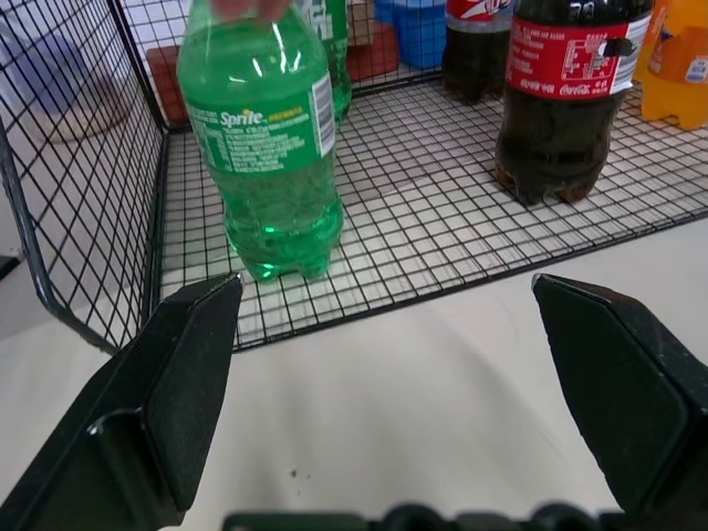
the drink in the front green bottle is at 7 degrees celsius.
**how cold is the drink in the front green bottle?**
7 degrees celsius

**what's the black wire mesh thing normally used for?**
it's normally used for holding and organizing items.

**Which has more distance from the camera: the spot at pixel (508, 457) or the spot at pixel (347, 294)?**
The spot at pixel (347, 294), it's more distant.

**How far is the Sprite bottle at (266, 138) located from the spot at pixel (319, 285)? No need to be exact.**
Around 0.09 meters, point to point.

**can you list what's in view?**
there are soda bottles with green, dark and orange contents or plastic, a black wire basket, some red and blue objects, a white surface, part of a hand and black gripper jaws.

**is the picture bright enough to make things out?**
yes, it's well lit

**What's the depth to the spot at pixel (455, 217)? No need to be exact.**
About 0.26 meters.

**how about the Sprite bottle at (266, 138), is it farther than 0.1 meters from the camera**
Yes.

